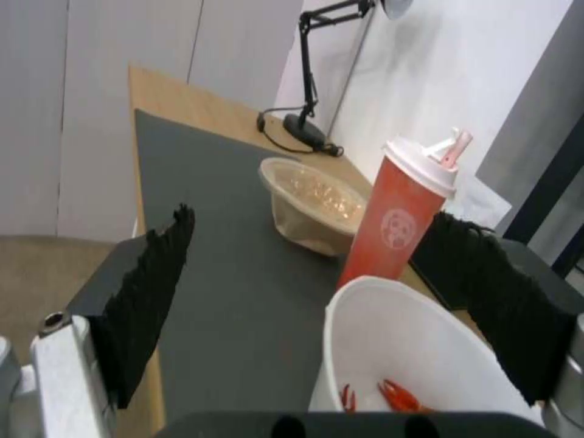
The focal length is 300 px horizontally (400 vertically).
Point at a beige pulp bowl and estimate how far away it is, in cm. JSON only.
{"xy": [325, 202], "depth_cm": 52.9}
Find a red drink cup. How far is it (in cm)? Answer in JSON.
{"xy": [412, 186], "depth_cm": 31.0}
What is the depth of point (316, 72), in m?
1.174
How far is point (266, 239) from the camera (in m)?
0.461
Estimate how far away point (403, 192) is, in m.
0.314
